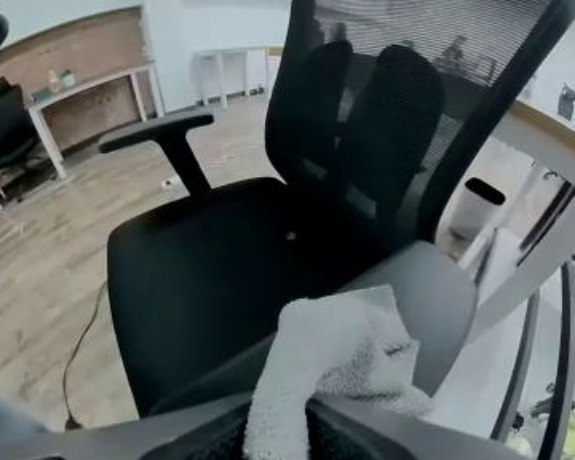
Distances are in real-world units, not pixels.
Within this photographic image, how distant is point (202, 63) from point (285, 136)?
321.7cm

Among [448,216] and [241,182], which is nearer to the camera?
[241,182]

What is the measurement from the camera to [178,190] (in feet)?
4.833

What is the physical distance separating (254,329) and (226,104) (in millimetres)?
3236

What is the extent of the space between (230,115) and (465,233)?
2.631 m

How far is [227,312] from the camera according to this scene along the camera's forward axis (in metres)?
0.339

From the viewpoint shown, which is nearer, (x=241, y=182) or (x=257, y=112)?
(x=241, y=182)

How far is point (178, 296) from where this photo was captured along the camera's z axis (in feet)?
1.176

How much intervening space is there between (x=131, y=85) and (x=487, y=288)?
368.8cm

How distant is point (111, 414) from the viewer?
1.700ft

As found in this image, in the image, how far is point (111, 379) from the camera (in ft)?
1.987

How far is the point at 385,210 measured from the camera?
1.201 ft

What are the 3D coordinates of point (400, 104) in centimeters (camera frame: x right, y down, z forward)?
(15.3, -17.8, 30.8)

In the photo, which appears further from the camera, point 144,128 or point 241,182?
point 241,182

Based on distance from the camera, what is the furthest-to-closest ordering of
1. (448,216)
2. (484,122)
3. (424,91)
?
(448,216), (424,91), (484,122)

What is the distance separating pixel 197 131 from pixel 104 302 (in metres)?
1.968

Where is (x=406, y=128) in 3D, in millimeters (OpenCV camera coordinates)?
(161, -143, 308)

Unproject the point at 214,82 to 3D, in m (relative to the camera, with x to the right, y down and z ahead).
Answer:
(-0.977, -2.047, 3.085)

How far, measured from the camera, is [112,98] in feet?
7.765

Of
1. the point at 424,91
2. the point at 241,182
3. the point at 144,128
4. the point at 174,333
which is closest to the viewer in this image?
the point at 424,91

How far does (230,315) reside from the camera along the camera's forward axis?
1.099 feet

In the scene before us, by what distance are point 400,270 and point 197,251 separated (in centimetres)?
36.9

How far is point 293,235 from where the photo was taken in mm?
472
